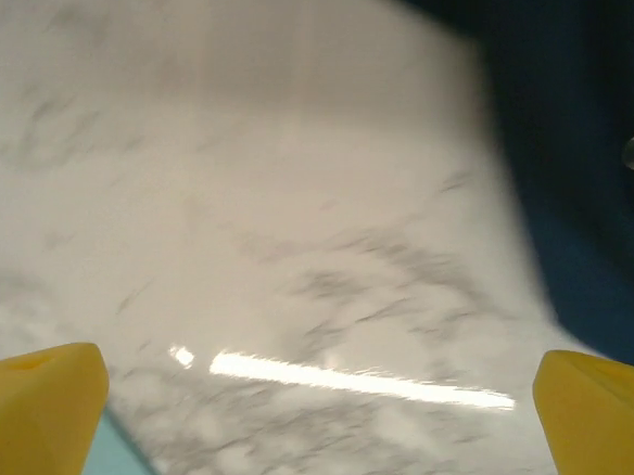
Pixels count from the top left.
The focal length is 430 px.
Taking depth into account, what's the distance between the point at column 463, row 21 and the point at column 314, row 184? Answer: 0.102 meters.
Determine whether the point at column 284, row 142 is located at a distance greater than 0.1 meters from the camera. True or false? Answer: True.
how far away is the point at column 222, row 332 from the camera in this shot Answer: 0.215 meters.
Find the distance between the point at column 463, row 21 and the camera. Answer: 0.196 meters.
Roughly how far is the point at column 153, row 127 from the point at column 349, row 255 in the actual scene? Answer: 0.112 meters.
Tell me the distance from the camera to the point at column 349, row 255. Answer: 0.211 meters.
